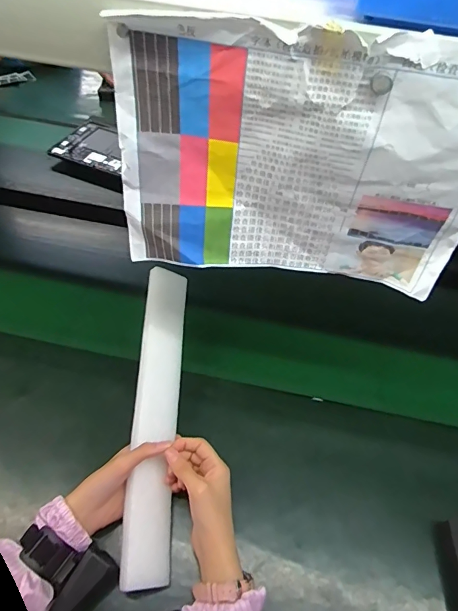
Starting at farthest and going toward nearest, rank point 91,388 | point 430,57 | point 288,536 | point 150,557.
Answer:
point 91,388
point 288,536
point 150,557
point 430,57

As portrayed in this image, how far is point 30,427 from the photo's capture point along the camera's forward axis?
1.706ft

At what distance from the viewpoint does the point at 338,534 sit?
0.473 m

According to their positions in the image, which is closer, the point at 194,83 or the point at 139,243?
the point at 194,83

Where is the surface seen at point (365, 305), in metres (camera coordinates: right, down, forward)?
(0.227, -0.001, 0.683)

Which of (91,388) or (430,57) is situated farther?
(91,388)

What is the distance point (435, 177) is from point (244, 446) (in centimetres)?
38.5

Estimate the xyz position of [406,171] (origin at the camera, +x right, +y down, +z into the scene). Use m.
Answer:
(0.134, -0.101, 0.310)

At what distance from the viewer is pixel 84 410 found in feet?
1.782

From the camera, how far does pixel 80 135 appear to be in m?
0.956

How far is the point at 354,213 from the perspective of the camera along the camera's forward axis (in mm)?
353

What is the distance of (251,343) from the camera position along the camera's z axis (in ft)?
2.177

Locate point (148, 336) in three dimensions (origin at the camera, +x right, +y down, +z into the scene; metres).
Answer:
(-0.103, 0.040, 0.521)

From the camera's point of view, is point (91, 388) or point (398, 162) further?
point (91, 388)

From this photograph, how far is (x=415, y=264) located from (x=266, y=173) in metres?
0.167

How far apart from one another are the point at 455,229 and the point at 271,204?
15.9 cm

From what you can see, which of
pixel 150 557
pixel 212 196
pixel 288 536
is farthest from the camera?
pixel 288 536

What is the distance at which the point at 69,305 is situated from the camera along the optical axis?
69.1 centimetres

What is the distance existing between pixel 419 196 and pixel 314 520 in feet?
1.236

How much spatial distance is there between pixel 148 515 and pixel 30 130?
97.7 cm

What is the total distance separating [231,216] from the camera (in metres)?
0.373

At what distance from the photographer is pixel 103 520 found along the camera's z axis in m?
0.436
